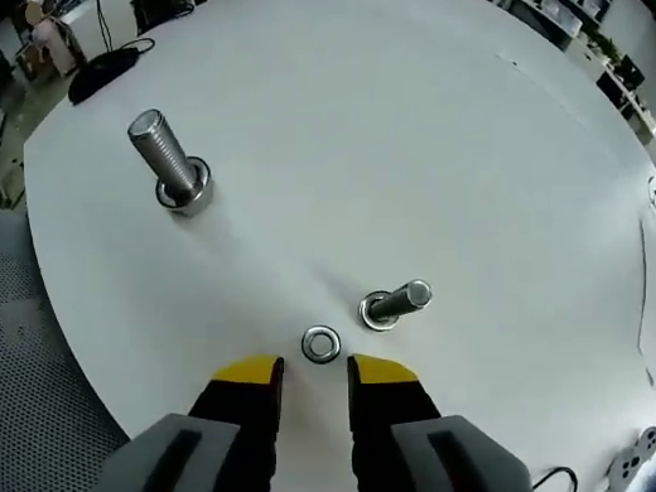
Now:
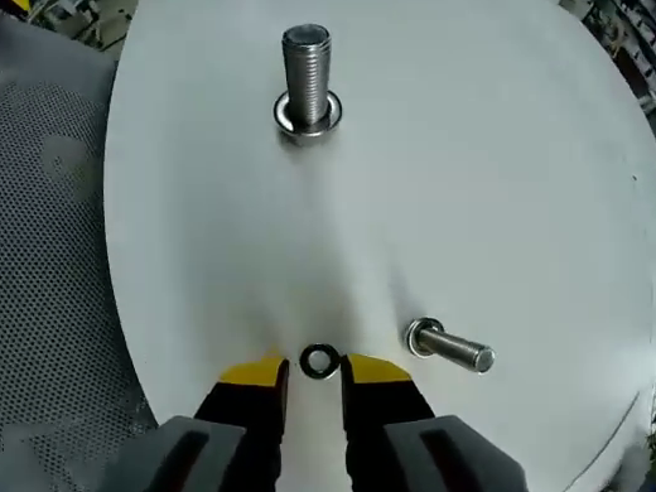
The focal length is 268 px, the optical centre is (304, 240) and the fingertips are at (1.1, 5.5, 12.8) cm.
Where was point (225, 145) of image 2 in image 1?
[135, 244]
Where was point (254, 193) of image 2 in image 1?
[173, 271]
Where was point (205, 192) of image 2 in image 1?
[136, 290]
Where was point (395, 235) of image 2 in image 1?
[302, 240]
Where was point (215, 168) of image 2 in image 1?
[135, 266]
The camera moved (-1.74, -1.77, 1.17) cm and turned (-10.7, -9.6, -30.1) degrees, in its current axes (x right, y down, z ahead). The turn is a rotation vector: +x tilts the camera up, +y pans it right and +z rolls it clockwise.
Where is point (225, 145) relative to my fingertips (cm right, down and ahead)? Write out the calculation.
In image 1: (135, 244)
Lens distortion: too large to triangulate
Estimated depth ≈ 14.5 cm
Right of the camera ≈ -4.6 cm
Down from the camera ≈ -5.6 cm
From the fingertips = (right, down, depth) - fingertips = (-4.6, -5.6, 14.5) - (1.1, 5.5, 12.8) = (-5.7, -11.1, 1.7) cm
Between the fingers? no
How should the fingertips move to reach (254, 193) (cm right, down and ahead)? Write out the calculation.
In image 1: (173, 271)
Lens distortion: too large to triangulate
Estimated depth ≈ 13.9 cm
Right of the camera = (x - centre x) × depth / focal length = (254 - 304) × 13.9 / 268 = -2.6 cm
Down from the camera = (y - centre y) × depth / focal length = (193 - 240) × 13.9 / 268 = -2.4 cm
From the fingertips = (right, down, depth) - fingertips = (-2.6, -2.4, 13.9) - (1.1, 5.5, 12.8) = (-3.7, -7.9, 1.1) cm
Between the fingers? no
